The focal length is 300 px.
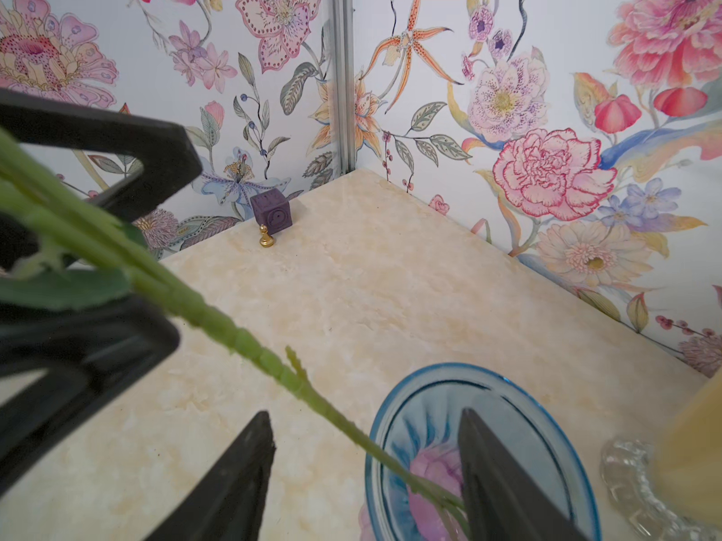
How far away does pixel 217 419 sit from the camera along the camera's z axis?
0.372 meters

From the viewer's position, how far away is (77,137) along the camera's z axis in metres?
0.076

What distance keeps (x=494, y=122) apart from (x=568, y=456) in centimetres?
44.7

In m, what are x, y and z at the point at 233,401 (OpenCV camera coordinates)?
(-0.160, 0.152, 0.385)

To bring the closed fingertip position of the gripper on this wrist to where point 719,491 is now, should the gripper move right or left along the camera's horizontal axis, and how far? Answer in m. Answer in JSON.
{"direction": "right", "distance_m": 0.265}

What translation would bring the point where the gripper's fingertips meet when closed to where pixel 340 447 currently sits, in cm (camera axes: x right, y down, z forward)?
(-2.5, 14.0, 25.4)

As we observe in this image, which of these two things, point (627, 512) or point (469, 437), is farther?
point (627, 512)

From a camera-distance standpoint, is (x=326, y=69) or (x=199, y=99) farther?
(x=326, y=69)

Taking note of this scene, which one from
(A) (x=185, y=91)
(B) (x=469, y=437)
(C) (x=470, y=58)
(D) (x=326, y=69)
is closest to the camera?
(B) (x=469, y=437)

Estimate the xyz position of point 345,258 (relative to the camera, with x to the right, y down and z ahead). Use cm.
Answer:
(-2.8, -2.3, 54.8)

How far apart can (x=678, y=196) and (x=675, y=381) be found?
8.83 inches

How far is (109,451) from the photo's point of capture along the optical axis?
1.149 feet

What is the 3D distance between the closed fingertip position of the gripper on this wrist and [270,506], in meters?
0.298

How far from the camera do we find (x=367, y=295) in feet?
1.608

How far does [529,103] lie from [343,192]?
389mm

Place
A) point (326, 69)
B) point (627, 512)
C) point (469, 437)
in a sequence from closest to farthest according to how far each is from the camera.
point (469, 437), point (627, 512), point (326, 69)

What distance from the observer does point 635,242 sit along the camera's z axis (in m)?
0.393

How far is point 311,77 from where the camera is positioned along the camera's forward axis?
621mm

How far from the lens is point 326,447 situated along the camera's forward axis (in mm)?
351

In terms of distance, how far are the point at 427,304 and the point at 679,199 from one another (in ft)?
1.055

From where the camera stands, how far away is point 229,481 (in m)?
0.073

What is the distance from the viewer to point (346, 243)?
57.1cm

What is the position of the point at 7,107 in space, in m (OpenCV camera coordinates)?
(-0.082, -0.036, 0.070)

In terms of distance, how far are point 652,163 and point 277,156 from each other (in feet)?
2.060

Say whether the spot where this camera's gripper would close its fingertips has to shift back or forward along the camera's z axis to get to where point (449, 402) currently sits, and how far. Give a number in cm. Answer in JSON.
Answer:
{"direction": "forward", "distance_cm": 7.2}

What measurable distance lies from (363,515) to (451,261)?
0.369 metres

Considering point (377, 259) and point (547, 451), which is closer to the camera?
point (547, 451)
